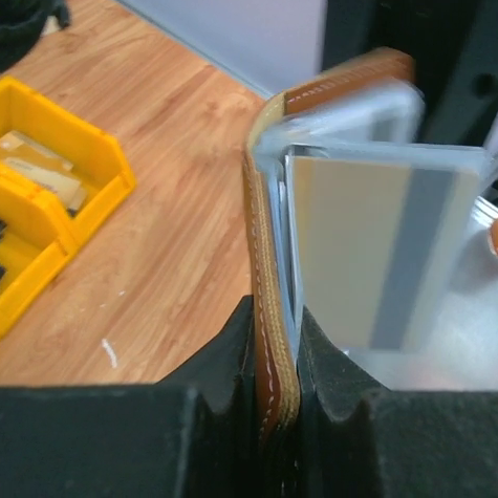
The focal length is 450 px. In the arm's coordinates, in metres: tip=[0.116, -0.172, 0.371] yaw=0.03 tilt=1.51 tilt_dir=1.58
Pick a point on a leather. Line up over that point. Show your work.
Leather: pixel (275, 401)
Where the gripper would land: (125, 479)
Offset right in the image ≈ -0.019 m, after correcting for the viewing angle (in raw pixels, the point is right of the landing spot)
Offset up in the image ≈ -0.047 m, after correcting for the viewing angle (in raw pixels, the point is above the landing spot)
Image right, in the arm's axes = (cos(yaw), sin(yaw)) = (cos(0.03), sin(0.03)) = (1.000, 0.030)
Image up, in the arm's axes = (-sin(yaw), cos(yaw)) = (-0.030, 1.000)
Move = offset right × image right + offset up × image up = -0.019 × (1.000, 0.030) + (-0.047) × (-0.030, 1.000) = (-0.018, -0.048) m
New position = tip + move = (0.116, -0.172) + (-0.018, -0.048) = (0.098, -0.220) m
Distance to move = √((-0.018)² + (-0.048)²) = 0.051 m
Lined up already (within 0.02 m)? 0.051 ≥ 0.02, so no
